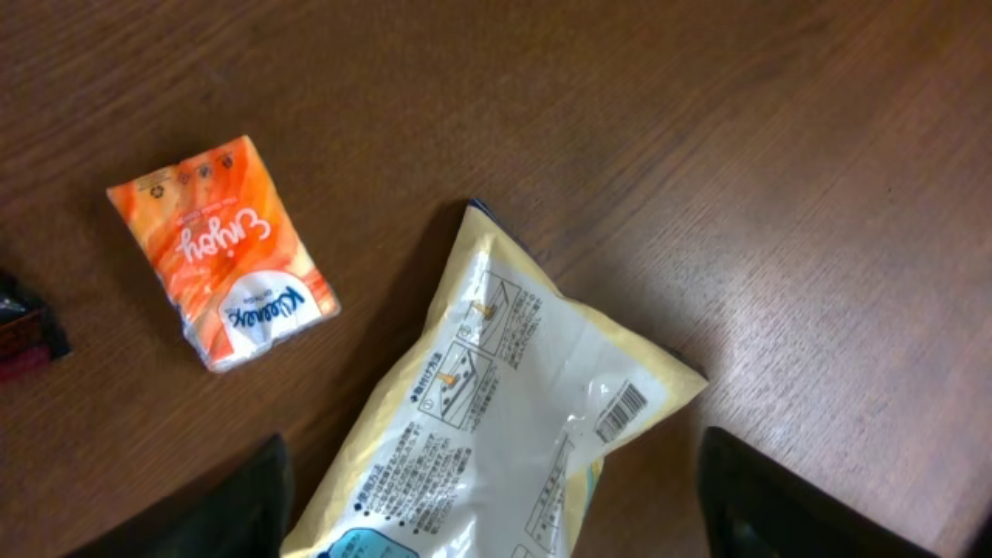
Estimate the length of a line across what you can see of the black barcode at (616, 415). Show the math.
True span ≈ 2.5 cm
Edges: (598, 436), (638, 391)
Span in pixels = sqrt((638 - 598)^2 + (436 - 391)^2) = 60 px
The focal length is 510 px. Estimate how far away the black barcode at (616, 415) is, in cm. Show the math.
Distance from the camera = focal length * true span / span in pixels = 510 * 2.5 / 60 = 21.2 cm
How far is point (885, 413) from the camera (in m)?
0.301
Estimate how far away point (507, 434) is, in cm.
20.3
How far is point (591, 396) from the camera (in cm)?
20.2
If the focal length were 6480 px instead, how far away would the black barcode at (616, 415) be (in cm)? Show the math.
Distance from the camera = focal length * true span / span in pixels = 6480 * 2.5 / 60 = 270.0 cm
